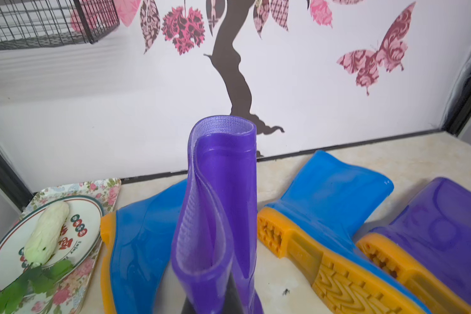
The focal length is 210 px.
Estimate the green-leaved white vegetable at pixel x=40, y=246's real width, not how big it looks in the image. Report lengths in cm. 4.4 cm
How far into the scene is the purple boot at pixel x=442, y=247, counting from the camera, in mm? 303 mm
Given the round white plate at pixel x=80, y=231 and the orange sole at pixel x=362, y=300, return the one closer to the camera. The orange sole
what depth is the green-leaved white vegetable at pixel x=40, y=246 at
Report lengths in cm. 37.6 cm
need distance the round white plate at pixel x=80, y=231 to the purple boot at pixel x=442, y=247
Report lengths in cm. 61.2 cm
